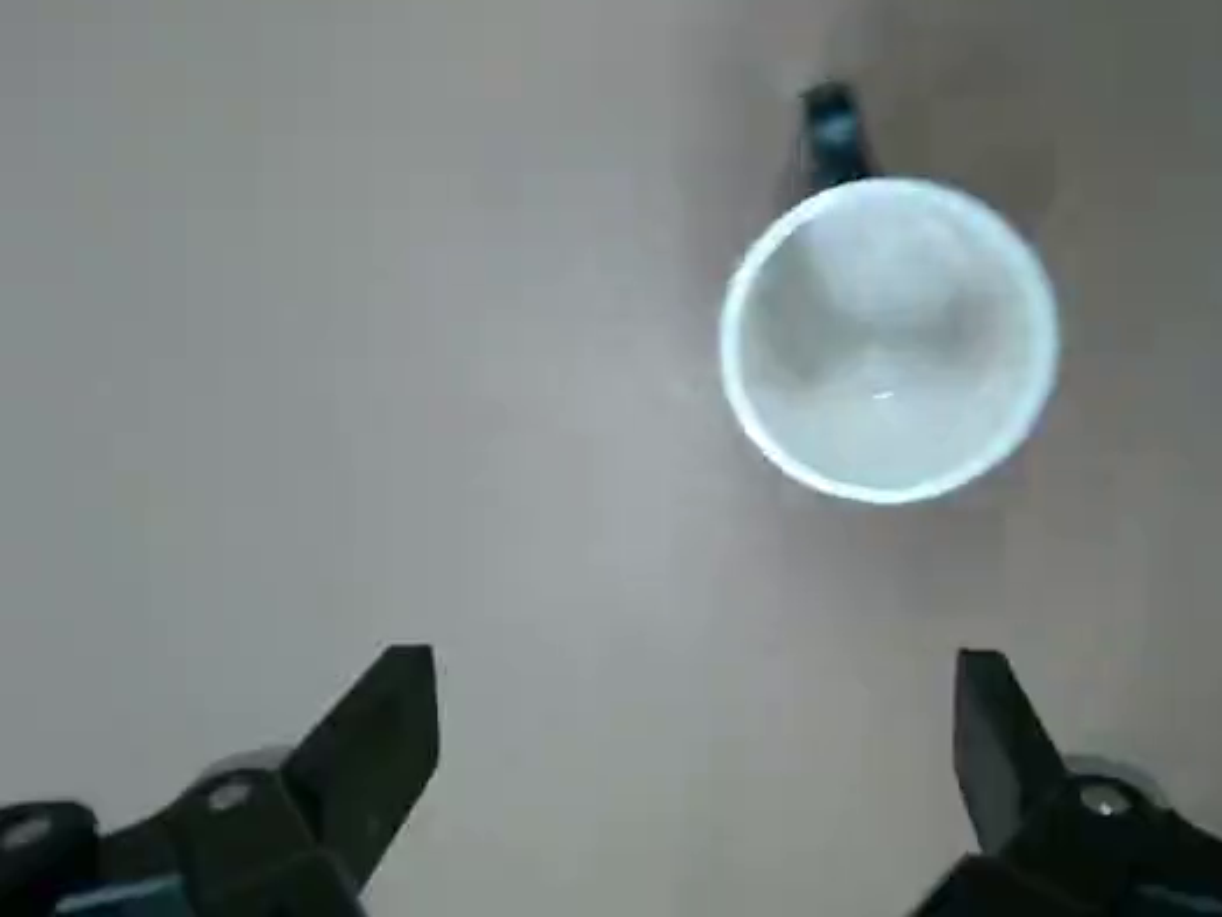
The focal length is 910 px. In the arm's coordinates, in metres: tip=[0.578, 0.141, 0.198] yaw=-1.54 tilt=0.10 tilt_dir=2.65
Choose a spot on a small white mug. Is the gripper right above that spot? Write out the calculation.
Small white mug: pixel (887, 322)
Spot straight below the gripper: (761, 393)
Gap right in the image ≈ 0.048 m
Gap up in the image ≈ 0.029 m
Image right, in the arm's axes = (cos(yaw), sin(yaw)) = (cos(-1.54), sin(-1.54)) = (0.031, -1.000)
Image up, in the arm's axes = (-sin(yaw), cos(yaw)) = (1.000, 0.031)
Move = gap right * image right + gap up * image up = 0.048 * (0.031, -1.000) + 0.029 * (1.000, 0.031) = (0.030, -0.047) m
Goal = tip + move = (0.578, 0.141) + (0.030, -0.047) = (0.608, 0.094) m
Length of the move = sqrt(0.030^2 + (-0.047)^2) = 0.056 m
Lined up (within 0.02 m)? 0.056 >= 0.02, so no
